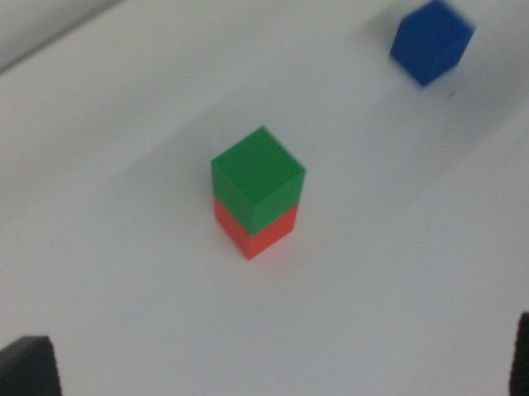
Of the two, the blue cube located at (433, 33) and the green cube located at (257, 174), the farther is the blue cube.
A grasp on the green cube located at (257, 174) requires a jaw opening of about 6.5 centimeters.
